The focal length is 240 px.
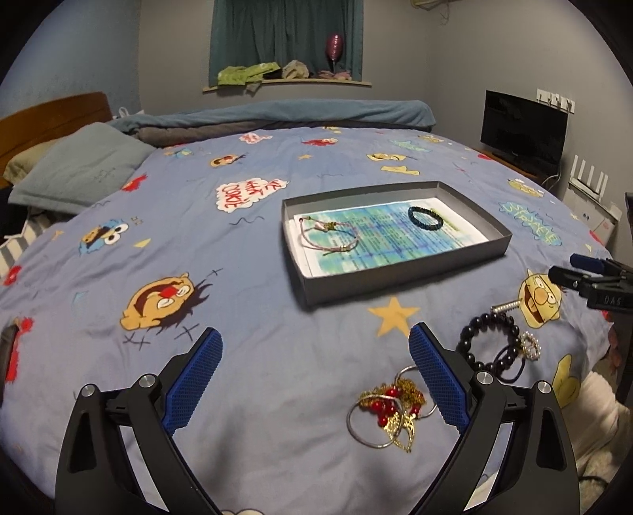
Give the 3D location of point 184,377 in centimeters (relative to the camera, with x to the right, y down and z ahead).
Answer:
(-4.7, 4.1, 7.0)

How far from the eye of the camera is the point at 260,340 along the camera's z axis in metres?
0.20

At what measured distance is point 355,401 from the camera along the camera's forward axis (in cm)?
17.3

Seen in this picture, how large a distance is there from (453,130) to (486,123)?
1.706ft

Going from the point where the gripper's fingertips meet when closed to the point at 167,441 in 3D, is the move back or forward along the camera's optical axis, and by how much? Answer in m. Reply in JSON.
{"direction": "back", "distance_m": 0.089}

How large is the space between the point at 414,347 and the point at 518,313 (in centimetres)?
23.5

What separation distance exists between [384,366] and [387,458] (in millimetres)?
83

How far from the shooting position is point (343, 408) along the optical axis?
16.8 cm

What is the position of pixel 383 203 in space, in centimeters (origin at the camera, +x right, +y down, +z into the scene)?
(11.5, -10.0, 40.0)

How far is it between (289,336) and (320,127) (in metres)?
1.15

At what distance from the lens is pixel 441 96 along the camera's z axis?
5.786 ft

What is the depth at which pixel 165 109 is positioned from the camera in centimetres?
163.6

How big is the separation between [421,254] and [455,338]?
0.393 ft

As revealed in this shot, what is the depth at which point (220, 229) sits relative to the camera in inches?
13.76

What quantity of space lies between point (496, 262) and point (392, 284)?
0.17 m

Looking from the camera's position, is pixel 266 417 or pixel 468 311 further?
pixel 468 311

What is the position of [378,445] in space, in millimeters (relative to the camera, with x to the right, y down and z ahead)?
(49, 145, 148)

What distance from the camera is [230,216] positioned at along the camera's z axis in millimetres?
379

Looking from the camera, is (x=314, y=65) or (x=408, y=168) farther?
(x=314, y=65)

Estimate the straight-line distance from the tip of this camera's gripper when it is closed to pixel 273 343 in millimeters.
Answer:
88

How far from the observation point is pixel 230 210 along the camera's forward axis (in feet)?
1.30

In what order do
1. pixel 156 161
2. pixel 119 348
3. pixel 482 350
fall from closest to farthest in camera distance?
pixel 119 348 → pixel 482 350 → pixel 156 161

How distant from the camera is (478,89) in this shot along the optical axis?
127.9 centimetres

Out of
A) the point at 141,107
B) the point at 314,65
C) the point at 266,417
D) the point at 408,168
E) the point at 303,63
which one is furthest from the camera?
the point at 314,65

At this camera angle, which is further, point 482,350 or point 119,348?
point 482,350

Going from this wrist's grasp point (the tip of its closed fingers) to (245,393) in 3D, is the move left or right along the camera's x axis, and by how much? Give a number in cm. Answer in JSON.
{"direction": "left", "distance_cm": 5.5}

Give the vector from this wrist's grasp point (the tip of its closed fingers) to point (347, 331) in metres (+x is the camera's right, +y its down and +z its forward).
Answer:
(0.028, 0.028, 0.082)
